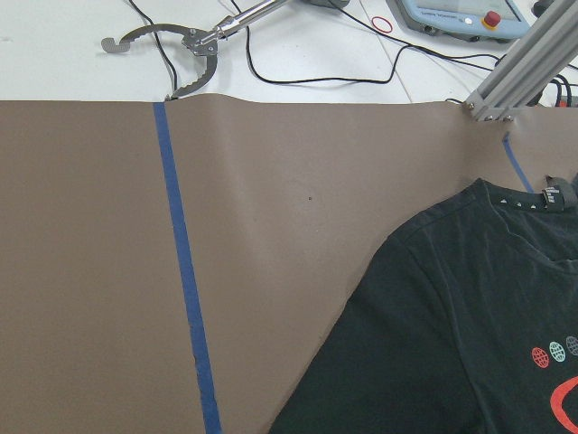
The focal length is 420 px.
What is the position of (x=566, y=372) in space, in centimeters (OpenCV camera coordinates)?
(24.4, 13.5, 36.8)

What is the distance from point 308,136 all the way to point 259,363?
0.745 feet

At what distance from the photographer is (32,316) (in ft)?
0.890

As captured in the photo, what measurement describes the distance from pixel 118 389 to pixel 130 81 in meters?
0.389

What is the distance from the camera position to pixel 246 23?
60.6cm

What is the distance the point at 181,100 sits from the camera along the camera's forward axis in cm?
39.4

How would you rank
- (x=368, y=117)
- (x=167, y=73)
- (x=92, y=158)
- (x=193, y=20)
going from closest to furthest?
(x=92, y=158) → (x=368, y=117) → (x=167, y=73) → (x=193, y=20)

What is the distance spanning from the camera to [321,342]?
0.322 m

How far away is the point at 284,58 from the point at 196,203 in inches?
14.95

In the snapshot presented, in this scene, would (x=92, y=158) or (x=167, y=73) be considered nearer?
(x=92, y=158)

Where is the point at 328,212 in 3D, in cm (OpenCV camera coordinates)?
(3.5, -0.6, 38.3)

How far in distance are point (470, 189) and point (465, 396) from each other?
0.694ft

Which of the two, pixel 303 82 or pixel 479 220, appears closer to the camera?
pixel 479 220

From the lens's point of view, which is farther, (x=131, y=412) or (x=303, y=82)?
(x=303, y=82)

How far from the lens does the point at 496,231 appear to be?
425 millimetres

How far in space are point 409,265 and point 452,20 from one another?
62.3 cm

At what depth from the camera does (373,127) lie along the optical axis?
45.9cm

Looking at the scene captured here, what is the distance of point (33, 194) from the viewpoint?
12.23 inches

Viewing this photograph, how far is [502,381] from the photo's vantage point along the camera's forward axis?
342 mm

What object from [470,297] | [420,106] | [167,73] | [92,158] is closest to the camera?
[92,158]

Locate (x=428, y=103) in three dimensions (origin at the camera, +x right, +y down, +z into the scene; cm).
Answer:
(16.6, -13.8, 50.2)

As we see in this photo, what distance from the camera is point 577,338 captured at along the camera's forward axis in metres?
0.391

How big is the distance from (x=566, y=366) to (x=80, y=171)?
44.6cm
